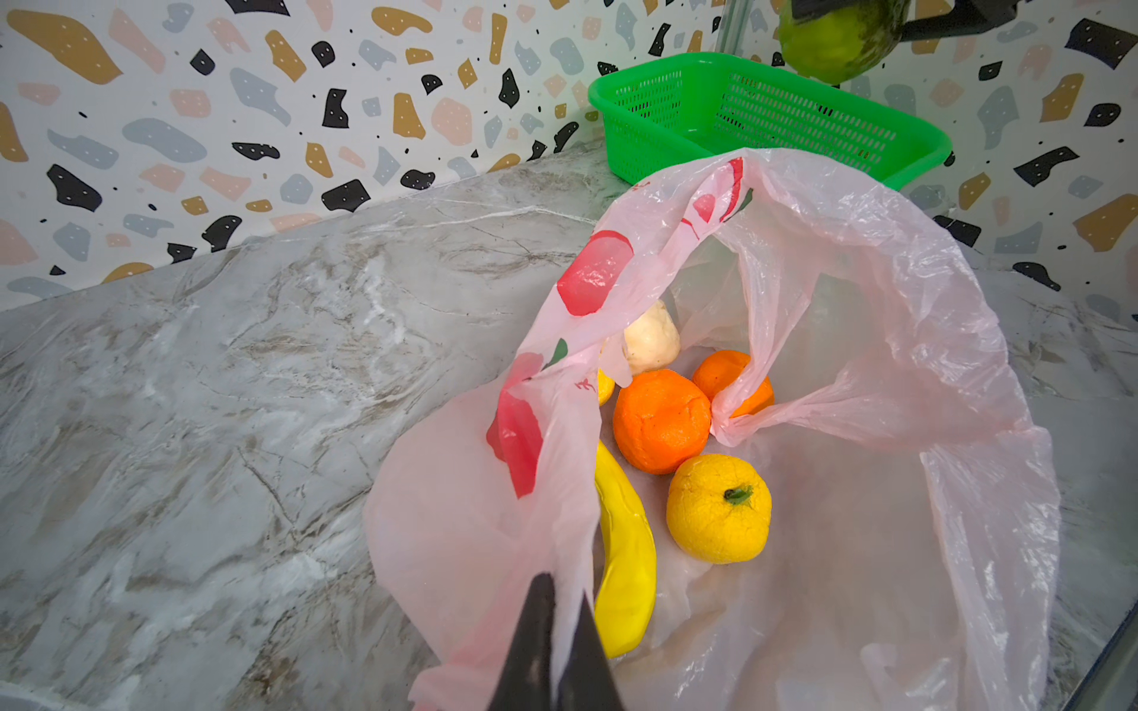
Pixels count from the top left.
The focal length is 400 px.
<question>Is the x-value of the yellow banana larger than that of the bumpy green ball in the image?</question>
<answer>no</answer>
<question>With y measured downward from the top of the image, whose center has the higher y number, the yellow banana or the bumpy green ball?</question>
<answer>the yellow banana</answer>
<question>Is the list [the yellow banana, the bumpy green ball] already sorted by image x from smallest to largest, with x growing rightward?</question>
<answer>yes</answer>
